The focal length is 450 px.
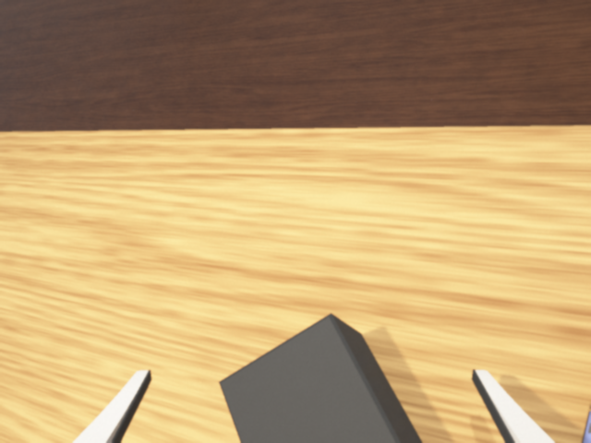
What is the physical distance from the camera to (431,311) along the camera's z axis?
0.20m

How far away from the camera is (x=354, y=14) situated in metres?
1.41

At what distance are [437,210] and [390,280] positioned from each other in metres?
0.04

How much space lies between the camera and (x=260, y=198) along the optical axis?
0.824 ft

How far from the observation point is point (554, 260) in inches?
7.33

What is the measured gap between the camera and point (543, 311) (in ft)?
0.59

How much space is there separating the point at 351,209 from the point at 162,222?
0.12 m

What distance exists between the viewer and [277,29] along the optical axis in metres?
1.51

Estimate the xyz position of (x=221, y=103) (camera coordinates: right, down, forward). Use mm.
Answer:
(-244, -386, 1477)

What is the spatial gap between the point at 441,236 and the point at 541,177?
0.05 metres

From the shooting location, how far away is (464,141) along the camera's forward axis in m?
0.22

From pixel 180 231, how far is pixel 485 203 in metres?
0.17

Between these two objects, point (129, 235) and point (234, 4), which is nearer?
point (129, 235)

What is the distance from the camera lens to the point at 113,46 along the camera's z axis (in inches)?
71.63

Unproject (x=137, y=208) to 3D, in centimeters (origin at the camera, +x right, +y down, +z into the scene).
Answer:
(-9.9, -0.8, 28.3)

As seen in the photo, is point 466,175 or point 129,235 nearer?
point 466,175

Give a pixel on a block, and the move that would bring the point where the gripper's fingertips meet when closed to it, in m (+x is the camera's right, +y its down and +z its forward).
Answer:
[317, 392], offset (0.002, 0.005, -0.002)

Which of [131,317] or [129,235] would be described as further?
[129,235]
